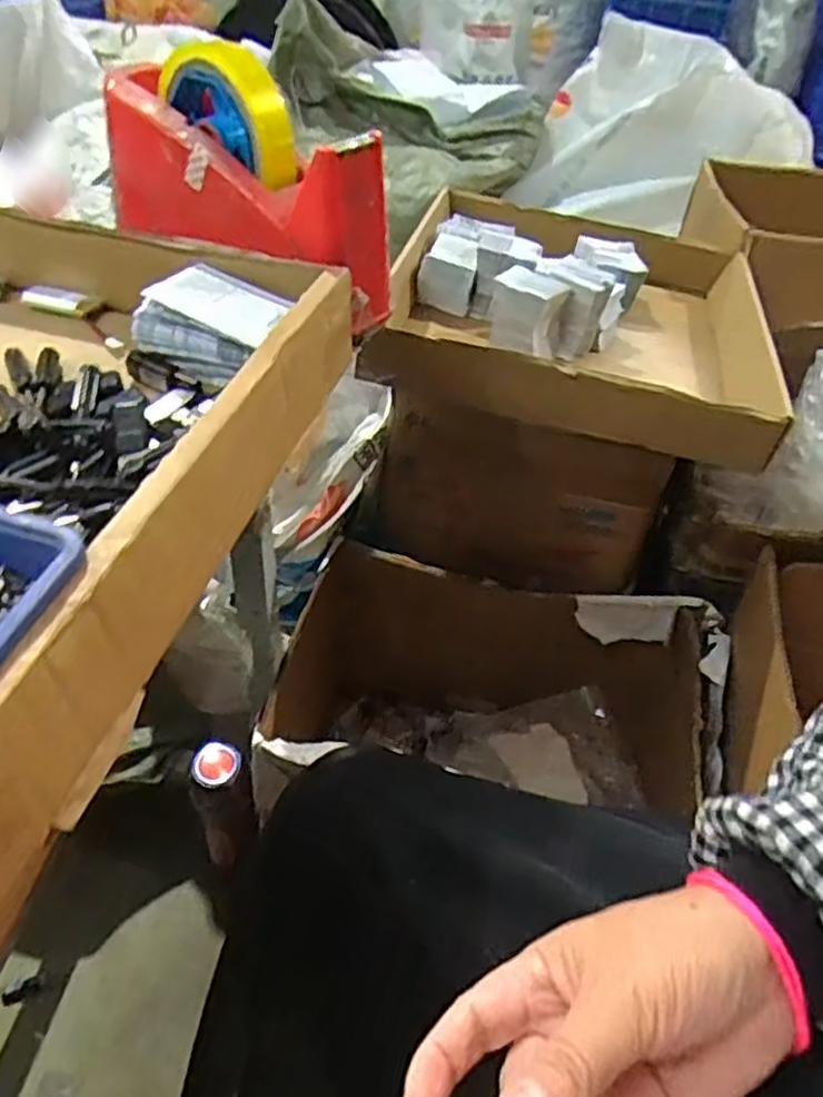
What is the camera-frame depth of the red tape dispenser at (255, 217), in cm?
43.9
